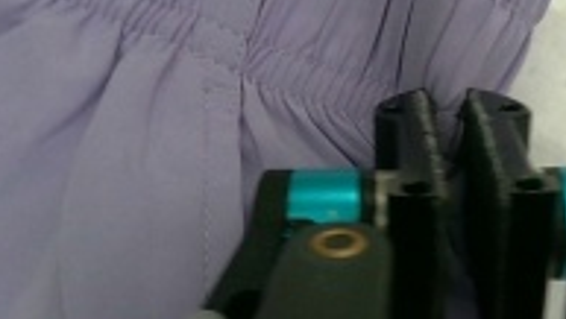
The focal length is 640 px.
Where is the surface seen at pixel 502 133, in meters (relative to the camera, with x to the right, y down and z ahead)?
(0.031, -0.004, 0.086)

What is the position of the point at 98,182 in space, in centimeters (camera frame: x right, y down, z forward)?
(-2.9, 0.4, 11.0)

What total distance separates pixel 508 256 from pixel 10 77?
0.301 feet

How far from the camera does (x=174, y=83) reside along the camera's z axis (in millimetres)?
115

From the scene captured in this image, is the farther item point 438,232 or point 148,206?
point 148,206

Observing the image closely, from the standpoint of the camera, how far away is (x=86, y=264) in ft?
0.351

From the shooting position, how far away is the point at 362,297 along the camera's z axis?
0.213 feet

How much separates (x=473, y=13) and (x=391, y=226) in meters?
0.044

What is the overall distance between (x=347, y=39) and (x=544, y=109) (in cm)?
3.8

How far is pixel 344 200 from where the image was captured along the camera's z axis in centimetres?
8.6

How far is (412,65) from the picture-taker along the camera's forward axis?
4.15 inches

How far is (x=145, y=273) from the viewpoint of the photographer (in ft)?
0.344

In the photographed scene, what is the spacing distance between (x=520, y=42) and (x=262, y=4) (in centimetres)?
4.6

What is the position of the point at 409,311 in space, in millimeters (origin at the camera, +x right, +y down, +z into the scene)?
(17, 20, 83)

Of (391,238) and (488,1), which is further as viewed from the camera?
(488,1)

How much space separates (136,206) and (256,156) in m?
0.021

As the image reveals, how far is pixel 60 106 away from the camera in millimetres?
118

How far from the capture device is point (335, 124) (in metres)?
0.107

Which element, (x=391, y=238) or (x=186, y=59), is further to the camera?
(x=186, y=59)

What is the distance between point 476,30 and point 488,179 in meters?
0.033

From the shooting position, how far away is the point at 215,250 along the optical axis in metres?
0.103
